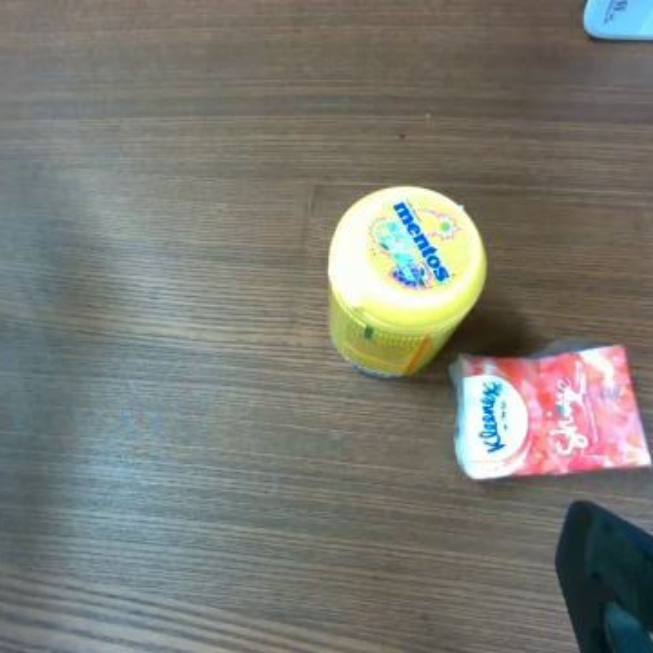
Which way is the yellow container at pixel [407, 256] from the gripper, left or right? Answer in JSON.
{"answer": "right"}

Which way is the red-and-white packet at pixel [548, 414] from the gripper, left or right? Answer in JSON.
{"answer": "right"}

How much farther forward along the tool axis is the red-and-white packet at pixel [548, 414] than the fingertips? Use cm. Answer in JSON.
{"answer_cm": 13.4}

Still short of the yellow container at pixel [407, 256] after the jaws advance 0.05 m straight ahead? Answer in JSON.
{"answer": true}

